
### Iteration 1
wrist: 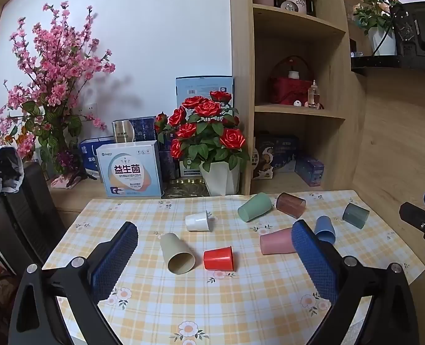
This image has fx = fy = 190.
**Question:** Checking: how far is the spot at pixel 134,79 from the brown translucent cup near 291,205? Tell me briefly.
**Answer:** I get 95.0 centimetres.

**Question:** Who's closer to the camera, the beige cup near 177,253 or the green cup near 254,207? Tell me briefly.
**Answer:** The beige cup is the nearer one.


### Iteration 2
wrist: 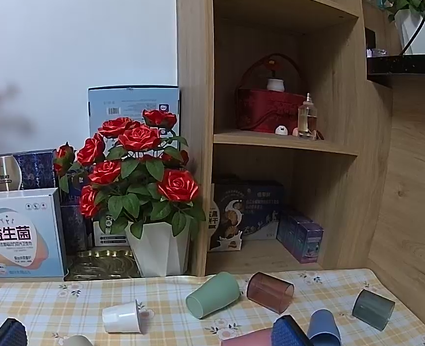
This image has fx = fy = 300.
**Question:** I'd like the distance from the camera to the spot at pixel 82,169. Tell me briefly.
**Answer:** Close to 73.2 centimetres.

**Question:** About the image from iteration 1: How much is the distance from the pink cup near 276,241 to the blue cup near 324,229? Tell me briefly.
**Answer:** 14.6 centimetres or so.


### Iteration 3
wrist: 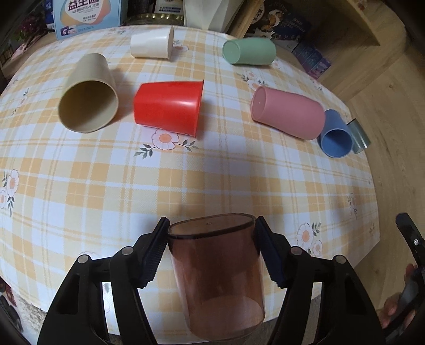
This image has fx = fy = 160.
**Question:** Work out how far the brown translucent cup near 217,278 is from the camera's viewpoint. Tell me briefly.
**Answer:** Estimated at 7.8 centimetres.

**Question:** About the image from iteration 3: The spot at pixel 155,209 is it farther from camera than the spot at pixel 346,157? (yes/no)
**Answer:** no

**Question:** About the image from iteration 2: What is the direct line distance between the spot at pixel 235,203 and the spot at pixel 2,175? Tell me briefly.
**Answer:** About 70.2 centimetres apart.

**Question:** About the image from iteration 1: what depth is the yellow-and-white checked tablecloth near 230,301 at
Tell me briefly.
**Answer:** I'd estimate 34.9 centimetres.

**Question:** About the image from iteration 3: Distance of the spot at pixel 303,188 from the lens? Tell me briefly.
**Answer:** 22.2 centimetres from the camera.

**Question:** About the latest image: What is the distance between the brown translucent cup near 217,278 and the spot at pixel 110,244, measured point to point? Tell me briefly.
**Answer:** approx 11.1 centimetres

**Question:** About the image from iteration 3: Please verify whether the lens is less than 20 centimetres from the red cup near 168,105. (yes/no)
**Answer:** yes

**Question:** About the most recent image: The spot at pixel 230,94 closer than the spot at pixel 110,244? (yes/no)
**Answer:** no

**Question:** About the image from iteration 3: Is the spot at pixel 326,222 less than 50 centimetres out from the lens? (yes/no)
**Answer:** yes

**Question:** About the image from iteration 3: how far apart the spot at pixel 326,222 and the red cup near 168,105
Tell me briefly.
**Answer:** About 28.8 centimetres.

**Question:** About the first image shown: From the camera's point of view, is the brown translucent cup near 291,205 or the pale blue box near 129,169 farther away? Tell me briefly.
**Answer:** Looks like the pale blue box.

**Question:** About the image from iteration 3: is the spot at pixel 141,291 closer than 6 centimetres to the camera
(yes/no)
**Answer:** no

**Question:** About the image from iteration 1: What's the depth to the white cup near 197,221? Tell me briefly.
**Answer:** Roughly 55.0 centimetres from the viewpoint.

